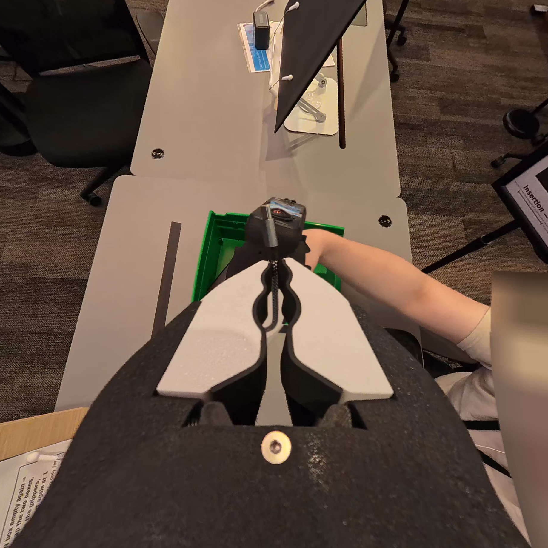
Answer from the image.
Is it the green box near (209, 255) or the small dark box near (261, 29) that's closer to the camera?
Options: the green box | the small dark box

the green box

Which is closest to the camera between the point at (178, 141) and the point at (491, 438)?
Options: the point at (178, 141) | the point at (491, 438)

the point at (491, 438)

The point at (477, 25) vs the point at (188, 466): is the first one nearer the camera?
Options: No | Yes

No

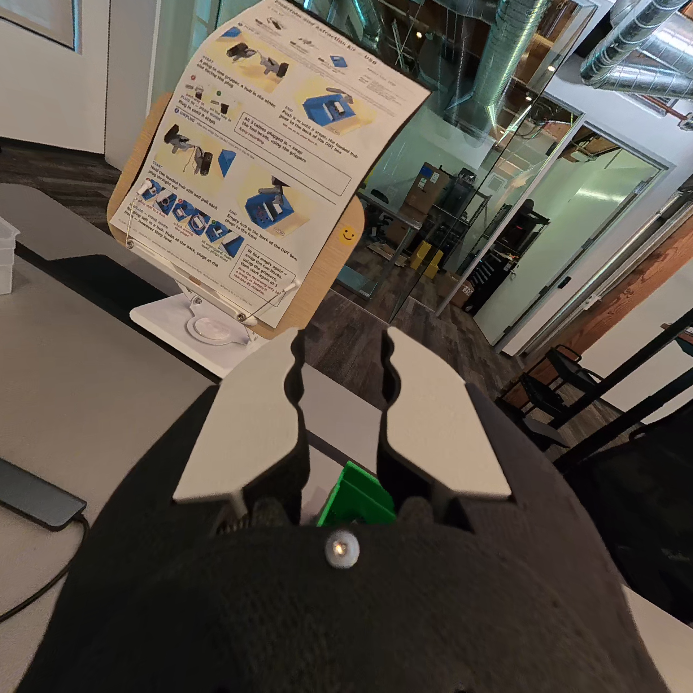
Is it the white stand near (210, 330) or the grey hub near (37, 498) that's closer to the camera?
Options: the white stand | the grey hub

the grey hub

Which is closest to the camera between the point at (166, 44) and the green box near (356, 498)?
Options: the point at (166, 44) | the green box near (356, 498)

the green box near (356, 498)

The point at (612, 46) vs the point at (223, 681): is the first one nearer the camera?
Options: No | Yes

No

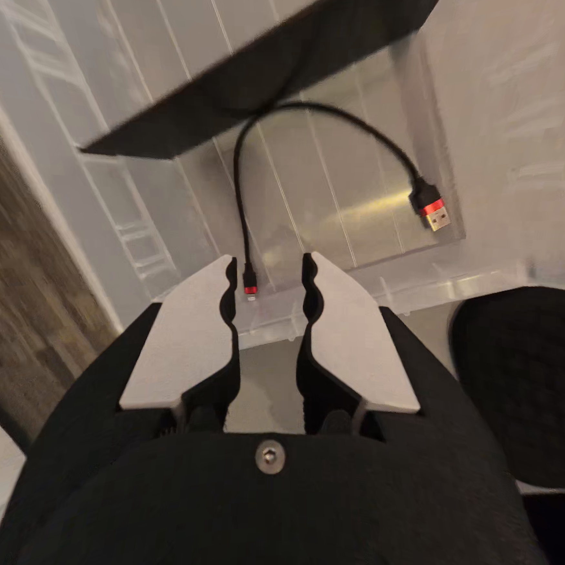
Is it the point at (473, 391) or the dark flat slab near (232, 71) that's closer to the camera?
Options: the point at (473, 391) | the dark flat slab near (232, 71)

the dark flat slab near (232, 71)

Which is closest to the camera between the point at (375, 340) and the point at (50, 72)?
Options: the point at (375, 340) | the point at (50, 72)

the point at (375, 340)

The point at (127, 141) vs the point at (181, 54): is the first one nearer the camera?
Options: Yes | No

Yes

